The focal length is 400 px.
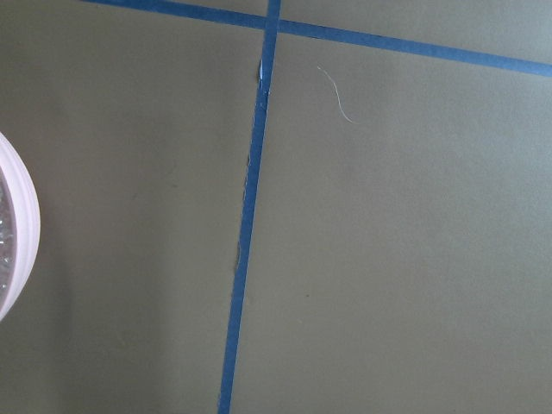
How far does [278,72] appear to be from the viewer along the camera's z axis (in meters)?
0.324

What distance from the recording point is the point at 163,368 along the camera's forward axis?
34.1cm

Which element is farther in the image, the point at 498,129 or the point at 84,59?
the point at 498,129

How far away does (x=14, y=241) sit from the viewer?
22.9cm

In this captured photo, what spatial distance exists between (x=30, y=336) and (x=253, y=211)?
20.9 centimetres

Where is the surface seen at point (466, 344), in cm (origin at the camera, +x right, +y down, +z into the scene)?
(17.5, 12.8, 36.8)

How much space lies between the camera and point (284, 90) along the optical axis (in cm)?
32.6

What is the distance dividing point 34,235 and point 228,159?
14.8 cm

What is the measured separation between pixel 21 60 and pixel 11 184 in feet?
0.422

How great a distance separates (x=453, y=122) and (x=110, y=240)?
12.00 inches

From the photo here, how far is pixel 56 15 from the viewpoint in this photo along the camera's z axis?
302mm

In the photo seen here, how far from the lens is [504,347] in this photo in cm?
37.3

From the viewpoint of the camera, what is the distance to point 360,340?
35.7 cm

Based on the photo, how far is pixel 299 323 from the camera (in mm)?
349

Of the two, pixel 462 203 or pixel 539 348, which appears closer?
pixel 462 203

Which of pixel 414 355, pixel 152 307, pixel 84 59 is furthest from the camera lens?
pixel 414 355

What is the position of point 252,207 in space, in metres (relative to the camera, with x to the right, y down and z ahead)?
(-0.021, 0.001, 0.334)

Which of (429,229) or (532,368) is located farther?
(532,368)

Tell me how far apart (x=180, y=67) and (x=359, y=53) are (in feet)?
0.478

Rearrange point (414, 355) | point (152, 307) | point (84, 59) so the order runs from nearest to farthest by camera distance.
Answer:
point (84, 59) → point (152, 307) → point (414, 355)

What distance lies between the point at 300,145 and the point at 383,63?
3.82 inches

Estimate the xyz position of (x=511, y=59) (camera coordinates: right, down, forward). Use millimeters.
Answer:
(202, -127, 344)

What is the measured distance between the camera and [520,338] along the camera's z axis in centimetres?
37.3
